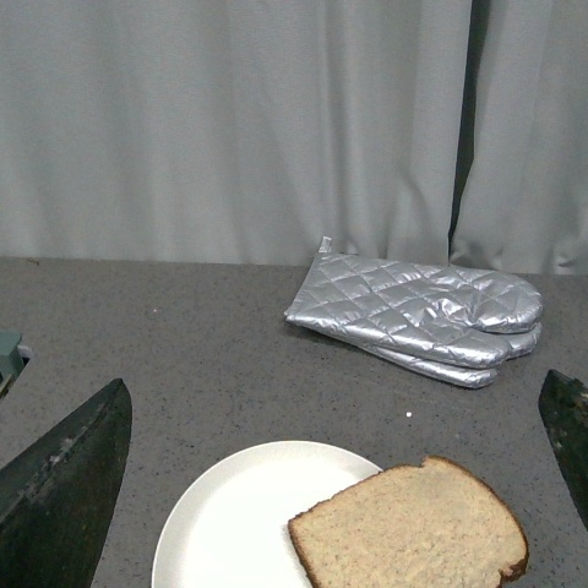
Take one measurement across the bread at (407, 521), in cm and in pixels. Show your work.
Physical size ≈ 15.3 cm
Edge pixels: (289, 521), (518, 521)
Size in pixels = 518 - 289 = 229 px
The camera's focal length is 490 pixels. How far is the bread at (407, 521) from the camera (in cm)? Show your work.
Depth = focal length · physical size / size in pixels = 490 · 15.3 / 229 = 32.7 cm
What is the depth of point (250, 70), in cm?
52.3
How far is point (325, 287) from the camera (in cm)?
54.1
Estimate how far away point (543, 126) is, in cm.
56.1
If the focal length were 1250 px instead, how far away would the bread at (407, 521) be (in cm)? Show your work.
Depth = focal length · physical size / size in pixels = 1250 · 15.3 / 229 = 83.5 cm
